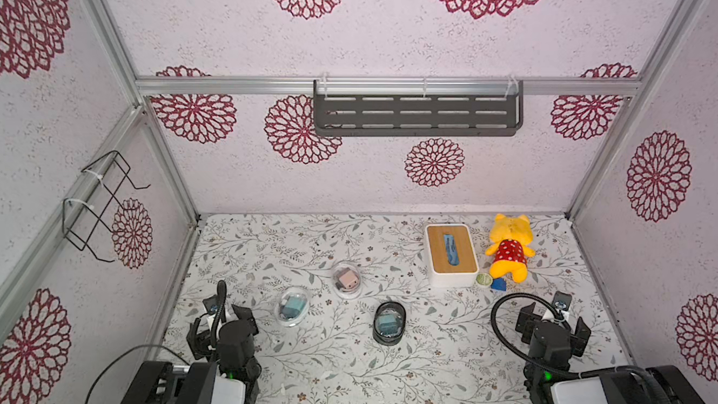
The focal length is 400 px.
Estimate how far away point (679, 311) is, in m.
0.87
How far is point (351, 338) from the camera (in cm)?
97.2
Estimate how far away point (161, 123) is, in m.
1.03
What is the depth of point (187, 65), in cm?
92.0
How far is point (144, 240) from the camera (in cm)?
103.1
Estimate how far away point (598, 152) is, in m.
1.10
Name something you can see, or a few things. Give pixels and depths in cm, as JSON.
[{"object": "pink charger plug", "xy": [348, 278], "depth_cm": 106.0}, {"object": "yellow plush bear toy", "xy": [511, 250], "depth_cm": 106.2}, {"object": "white wooden-top tissue box", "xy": [451, 254], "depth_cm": 110.4}]
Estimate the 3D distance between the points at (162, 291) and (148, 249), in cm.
13.8
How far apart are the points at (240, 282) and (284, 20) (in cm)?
63.7
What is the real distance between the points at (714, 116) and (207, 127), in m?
1.12
